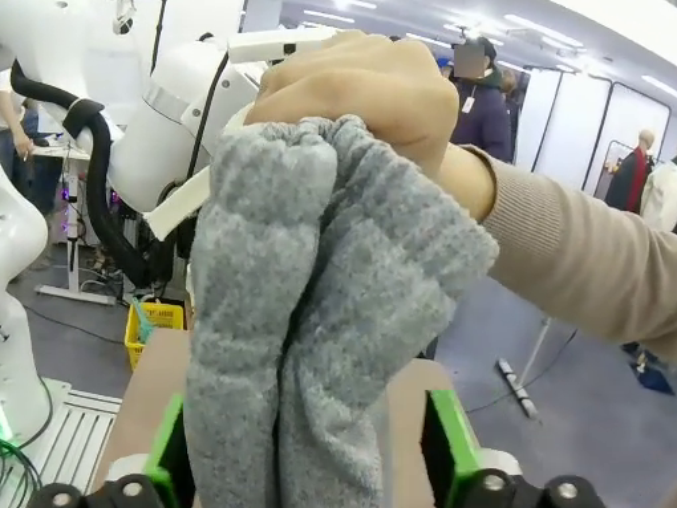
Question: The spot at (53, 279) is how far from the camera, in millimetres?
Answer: 2428 mm

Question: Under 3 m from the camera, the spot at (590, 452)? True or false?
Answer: True

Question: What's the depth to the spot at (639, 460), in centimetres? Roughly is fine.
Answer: 197 cm

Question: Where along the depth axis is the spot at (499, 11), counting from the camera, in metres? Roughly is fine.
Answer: 4.51 m

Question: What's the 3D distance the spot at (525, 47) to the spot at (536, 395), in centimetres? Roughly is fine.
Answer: 483 cm

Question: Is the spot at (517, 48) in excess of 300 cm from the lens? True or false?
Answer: True

